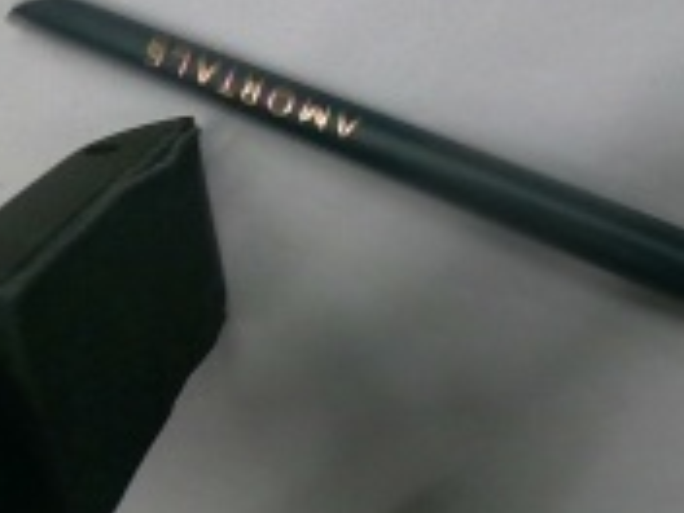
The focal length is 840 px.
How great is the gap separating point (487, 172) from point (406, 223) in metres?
0.01

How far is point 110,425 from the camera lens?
0.07 metres

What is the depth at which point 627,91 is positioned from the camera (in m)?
0.09

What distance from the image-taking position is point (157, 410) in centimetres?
8.2

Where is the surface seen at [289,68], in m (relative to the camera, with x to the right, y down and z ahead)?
(-0.005, -0.021, 0.097)

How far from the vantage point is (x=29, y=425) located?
2.65 inches

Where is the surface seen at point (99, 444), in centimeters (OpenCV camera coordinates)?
(-1.9, 1.5, 7.4)

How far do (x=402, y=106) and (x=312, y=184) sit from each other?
0.01m

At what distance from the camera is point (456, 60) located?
9.4 centimetres

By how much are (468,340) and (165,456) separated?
0.130 feet

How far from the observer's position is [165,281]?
8.3cm

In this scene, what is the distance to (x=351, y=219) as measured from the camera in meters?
0.10

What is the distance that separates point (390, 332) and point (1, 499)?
0.04 m

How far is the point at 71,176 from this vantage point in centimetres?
8.3

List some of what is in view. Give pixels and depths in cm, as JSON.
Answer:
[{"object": "dark green pencil", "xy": [468, 161], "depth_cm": 9.3}]
